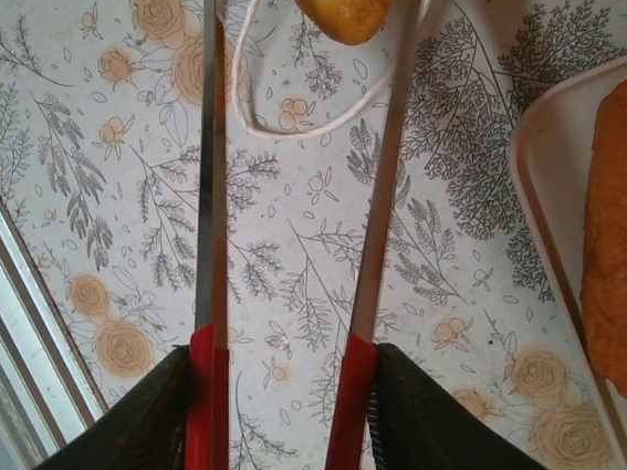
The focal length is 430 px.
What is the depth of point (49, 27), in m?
0.246
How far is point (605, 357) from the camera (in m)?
0.192
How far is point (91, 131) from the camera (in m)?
0.253
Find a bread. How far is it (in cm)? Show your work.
Pixel: (603, 295)
Edge pixels: (603, 101), (603, 375)
Size in the image = 375 - 101 = 274 px
True size ≈ 12.5 cm
Depth = focal length × true size / size in the image = 430 × 12.5 / 274 = 19.6 cm
